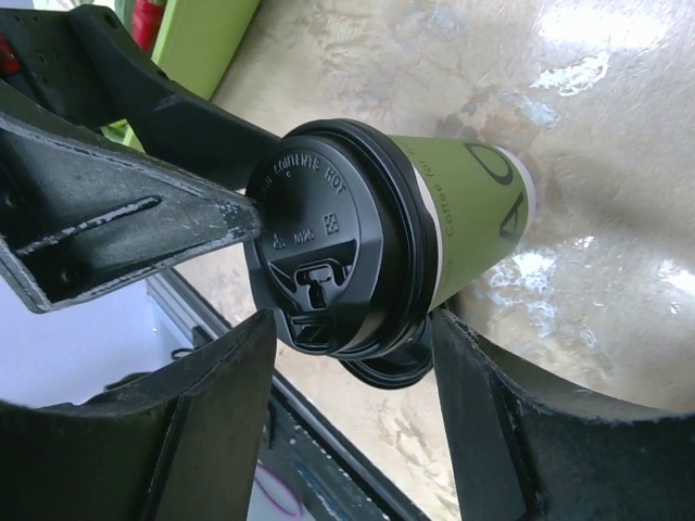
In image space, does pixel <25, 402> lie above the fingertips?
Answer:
No.
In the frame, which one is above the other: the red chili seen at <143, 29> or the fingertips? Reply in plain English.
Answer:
The red chili seen at <143, 29> appears above the fingertips in the frame.
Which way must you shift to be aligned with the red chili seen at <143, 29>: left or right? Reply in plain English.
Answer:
The answer is left.
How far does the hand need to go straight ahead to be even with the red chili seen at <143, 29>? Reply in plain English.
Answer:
That'd be 25.2 centimetres.
